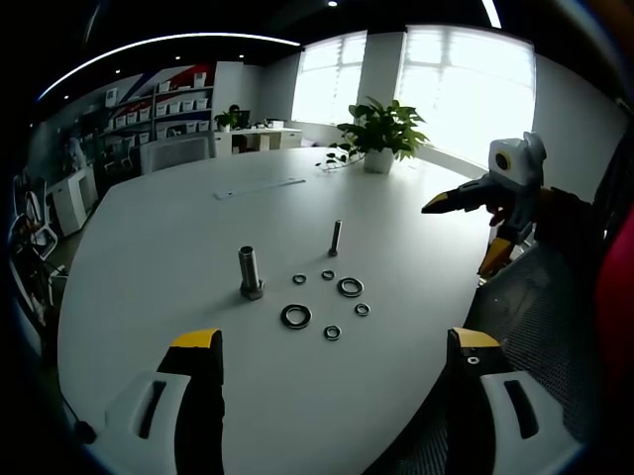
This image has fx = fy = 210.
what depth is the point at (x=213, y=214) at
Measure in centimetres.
About 41.9 cm.

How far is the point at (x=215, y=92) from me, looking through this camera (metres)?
About 3.146 m.

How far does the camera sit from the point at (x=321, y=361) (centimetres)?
About 18.9 cm.

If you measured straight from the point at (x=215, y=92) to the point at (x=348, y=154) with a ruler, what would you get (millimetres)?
About 4391 mm.

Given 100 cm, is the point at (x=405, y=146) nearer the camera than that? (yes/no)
Yes.

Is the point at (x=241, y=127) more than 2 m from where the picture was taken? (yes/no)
Yes.

